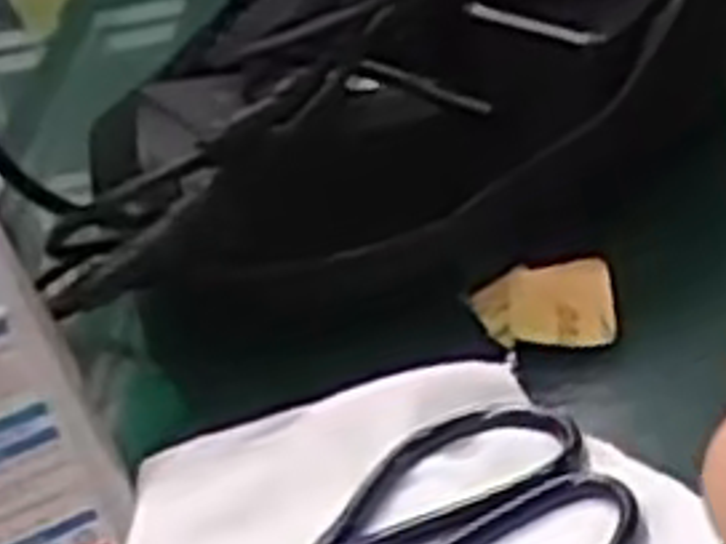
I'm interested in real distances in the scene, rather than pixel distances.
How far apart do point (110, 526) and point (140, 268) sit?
78 millimetres

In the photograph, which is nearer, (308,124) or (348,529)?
(348,529)

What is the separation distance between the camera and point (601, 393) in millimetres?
448

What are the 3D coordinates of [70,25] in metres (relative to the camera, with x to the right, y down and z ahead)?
(-0.254, -0.216, 1.428)

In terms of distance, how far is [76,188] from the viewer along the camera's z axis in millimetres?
1572

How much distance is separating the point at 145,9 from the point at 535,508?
3.732ft

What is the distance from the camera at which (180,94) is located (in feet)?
1.700

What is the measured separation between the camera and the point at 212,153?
1.482 ft

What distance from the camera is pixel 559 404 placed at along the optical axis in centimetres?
44.7

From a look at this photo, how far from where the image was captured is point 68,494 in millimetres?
412

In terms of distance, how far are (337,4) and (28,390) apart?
0.571 ft

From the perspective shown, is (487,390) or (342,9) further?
(342,9)

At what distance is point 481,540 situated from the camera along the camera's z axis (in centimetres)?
40.5

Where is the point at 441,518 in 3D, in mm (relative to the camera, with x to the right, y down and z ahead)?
(20, 64, 410)

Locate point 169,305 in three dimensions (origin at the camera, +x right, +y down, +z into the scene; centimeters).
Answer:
(-5.8, 1.0, 48.5)

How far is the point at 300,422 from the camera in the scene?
0.447 m

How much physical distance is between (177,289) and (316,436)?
67 millimetres

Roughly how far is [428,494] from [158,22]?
1.145m

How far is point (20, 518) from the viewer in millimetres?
412

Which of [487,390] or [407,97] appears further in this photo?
[407,97]

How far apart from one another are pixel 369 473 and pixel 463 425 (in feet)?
0.099
